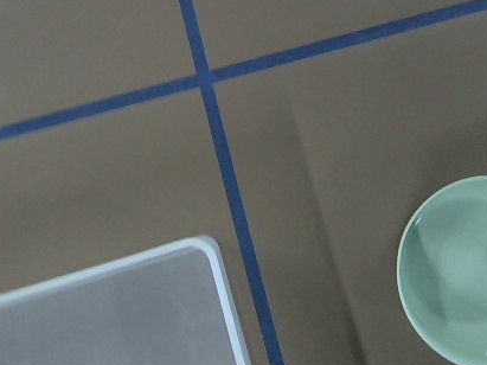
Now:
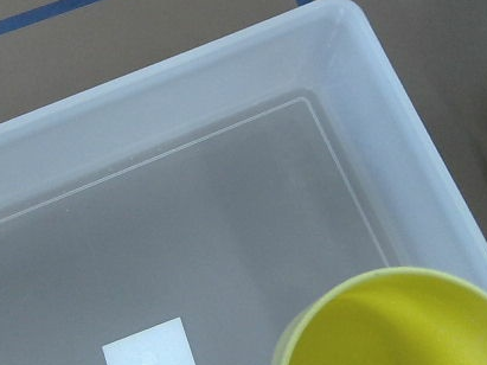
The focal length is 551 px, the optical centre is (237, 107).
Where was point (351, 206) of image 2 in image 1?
[226, 344]
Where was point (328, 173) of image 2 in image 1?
[213, 312]
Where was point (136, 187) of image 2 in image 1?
[54, 300]
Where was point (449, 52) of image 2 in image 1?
[342, 216]
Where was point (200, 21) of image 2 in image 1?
[127, 157]
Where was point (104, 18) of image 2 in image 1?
[45, 142]
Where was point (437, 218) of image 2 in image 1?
out of view
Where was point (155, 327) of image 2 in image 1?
out of view
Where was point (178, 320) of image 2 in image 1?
out of view
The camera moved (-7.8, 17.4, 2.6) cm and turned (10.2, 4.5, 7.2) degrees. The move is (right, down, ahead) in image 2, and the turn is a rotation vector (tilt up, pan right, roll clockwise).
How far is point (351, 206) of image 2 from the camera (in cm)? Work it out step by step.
In image 1: (226, 344)
Lens distortion: small
With the camera's turn undone = (226, 344) rotated by (-10.2, -4.5, -7.2) degrees = (219, 474)
Shift in y = 474 - 206 = 268 px
Pixels from centre = 474 - 107 = 367 px
Depth = (focal length * move down - pixels from centre * move ahead) / shift = (551 * 17.4 - 367 * 2.6) / 268 = (9587.4 - 954.2) / 268 = 8633.2 / 268 = 32.2 cm
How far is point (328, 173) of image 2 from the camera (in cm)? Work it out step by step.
In image 1: (213, 312)
Lens distortion: small
With the camera's turn undone = (213, 312) rotated by (-10.2, -4.5, -7.2) degrees = (200, 439)
Shift in y = 439 - 173 = 266 px
Pixels from centre = 439 - 107 = 332 px
Depth = (focal length * move down - pixels from centre * move ahead) / shift = (551 * 17.4 - 332 * 2.6) / 266 = (9587.4 - 863.2) / 266 = 8724.2 / 266 = 32.8 cm
